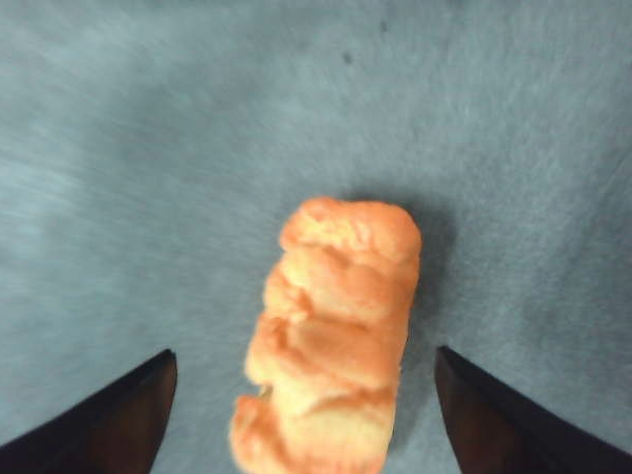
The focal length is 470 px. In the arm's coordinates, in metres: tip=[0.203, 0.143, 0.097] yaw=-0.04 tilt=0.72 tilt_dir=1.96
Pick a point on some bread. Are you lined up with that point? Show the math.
Bread: at (328, 341)
Spot straight below the gripper: (340, 367)
Offset right in the image ≈ -0.004 m
Offset up in the image ≈ 0.009 m
Image right, in the arm's axes = (cos(yaw), sin(yaw)) = (cos(-0.04), sin(-0.04)) = (0.999, -0.040)
Image up, in the arm's axes = (-sin(yaw), cos(yaw)) = (0.040, 0.999)
Move = offset right · image right + offset up · image up = -0.004 · (0.999, -0.040) + 0.009 · (0.040, 0.999) = (-0.004, 0.009) m
Goal = tip + move = (0.203, 0.143) + (-0.004, 0.009) = (0.199, 0.152) m
Length of the move = √((-0.004)² + 0.009²) = 0.010 m
Lined up (within 0.02 m)? 0.010 < 0.02, so yes
